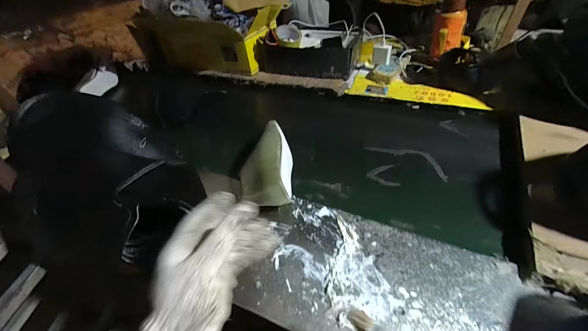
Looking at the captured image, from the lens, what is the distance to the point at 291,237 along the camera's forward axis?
455 millimetres

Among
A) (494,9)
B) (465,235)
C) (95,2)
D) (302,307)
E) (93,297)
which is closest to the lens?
(302,307)

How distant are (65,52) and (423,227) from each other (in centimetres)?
115.8

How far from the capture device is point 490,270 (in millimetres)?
395

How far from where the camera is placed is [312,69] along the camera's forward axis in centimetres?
87.3

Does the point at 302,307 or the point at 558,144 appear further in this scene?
the point at 558,144

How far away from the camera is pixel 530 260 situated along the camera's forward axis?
1.281ft

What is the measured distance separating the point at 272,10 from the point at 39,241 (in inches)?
34.68

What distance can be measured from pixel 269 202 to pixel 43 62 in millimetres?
882

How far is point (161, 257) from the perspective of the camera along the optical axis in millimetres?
246

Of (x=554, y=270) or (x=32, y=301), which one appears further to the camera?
(x=32, y=301)

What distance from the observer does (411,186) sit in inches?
22.96

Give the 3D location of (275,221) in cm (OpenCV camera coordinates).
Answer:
(-3.4, 10.2, 47.7)

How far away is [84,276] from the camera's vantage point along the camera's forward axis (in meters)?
0.568

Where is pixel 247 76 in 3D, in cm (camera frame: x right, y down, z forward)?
(-16.6, -31.9, 94.1)

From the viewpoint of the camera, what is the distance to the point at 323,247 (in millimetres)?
438

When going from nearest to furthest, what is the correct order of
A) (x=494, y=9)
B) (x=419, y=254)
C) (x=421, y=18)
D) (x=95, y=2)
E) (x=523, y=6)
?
(x=419, y=254), (x=523, y=6), (x=95, y=2), (x=494, y=9), (x=421, y=18)

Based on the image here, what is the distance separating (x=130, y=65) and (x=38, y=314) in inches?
32.86

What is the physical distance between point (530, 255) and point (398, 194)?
0.249 meters

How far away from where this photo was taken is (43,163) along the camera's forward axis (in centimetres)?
50.6

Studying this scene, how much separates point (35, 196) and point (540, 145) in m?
1.018

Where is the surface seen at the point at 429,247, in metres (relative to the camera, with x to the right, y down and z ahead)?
(0.224, 0.134, 0.431)

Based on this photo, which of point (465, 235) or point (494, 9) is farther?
point (494, 9)
